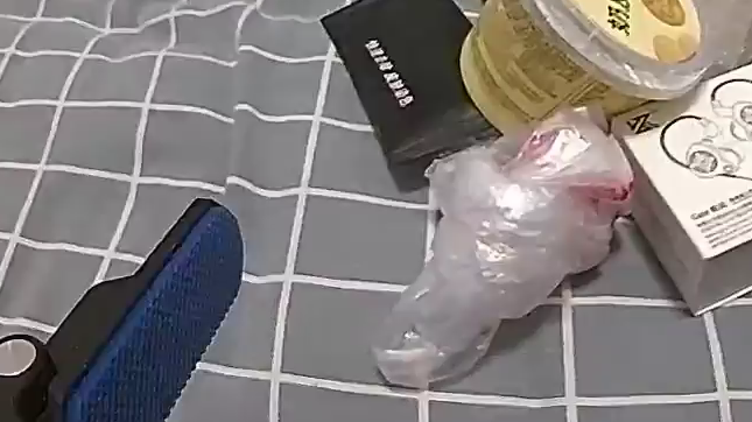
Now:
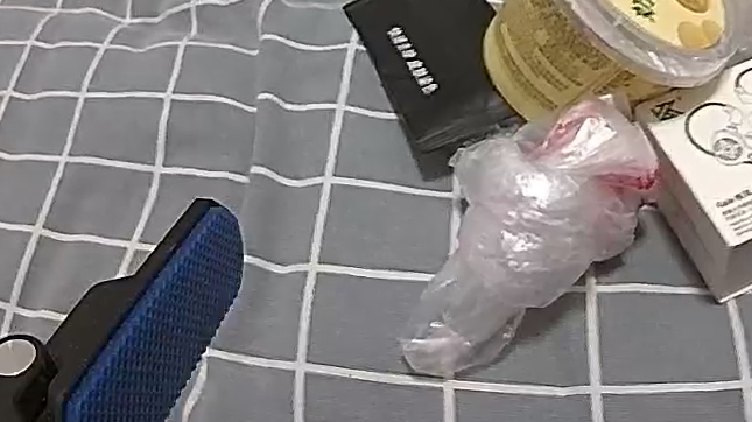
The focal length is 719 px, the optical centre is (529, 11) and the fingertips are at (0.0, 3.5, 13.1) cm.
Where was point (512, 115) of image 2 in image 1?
[487, 128]
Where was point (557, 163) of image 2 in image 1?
[532, 175]
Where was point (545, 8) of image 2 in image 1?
[520, 21]
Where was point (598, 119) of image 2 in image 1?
[573, 131]
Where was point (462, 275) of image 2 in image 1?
[436, 286]
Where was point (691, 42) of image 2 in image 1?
[667, 55]
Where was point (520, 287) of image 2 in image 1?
[495, 298]
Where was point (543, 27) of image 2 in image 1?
[519, 40]
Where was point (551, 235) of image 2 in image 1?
[525, 246]
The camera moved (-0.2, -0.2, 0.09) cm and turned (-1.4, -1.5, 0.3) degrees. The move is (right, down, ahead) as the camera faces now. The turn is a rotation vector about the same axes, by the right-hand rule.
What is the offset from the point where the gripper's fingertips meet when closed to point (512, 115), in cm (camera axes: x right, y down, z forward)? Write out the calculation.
In image 1: (487, 128)
Lens distortion: small
Corrected for the turn = (487, 128) rotated by (1.4, 1.5, -0.3) degrees = (507, 110)
Shift in x = 507 - 512 = -5 px, too small to triangulate
Depth by eye ~ 27.3 cm
Right of the camera = (x - centre x) * depth / focal length = (512 - 529) * 27.3 / 719 = -0.6 cm
Down from the camera = (y - centre y) * depth / focal length = (115 - 11) * 27.3 / 719 = 3.9 cm
From the fingertips = (right, down, depth) - fingertips = (-0.6, 3.9, 27.3) - (0.0, 3.5, 13.1) = (-0.6, 0.4, 14.2) cm
Would closing now pinch that exact spot? no
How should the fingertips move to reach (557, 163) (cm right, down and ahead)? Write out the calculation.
In image 1: (532, 175)
Lens distortion: small
Corrected for the turn = (532, 175) rotated by (1.4, 1.5, -0.3) degrees = (552, 157)
Shift in y = 157 - 163 = -6 px, too small to triangulate
Depth by eye ~ 21.9 cm
Right of the camera = (x - centre x) * depth / focal length = (557 - 529) * 21.9 / 719 = 0.9 cm
Down from the camera = (y - centre y) * depth / focal length = (163 - 11) * 21.9 / 719 = 4.6 cm
From the fingertips = (right, down, depth) - fingertips = (0.9, 4.6, 21.9) - (0.0, 3.5, 13.1) = (0.9, 1.1, 8.8) cm
Would closing now pinch that exact spot? no
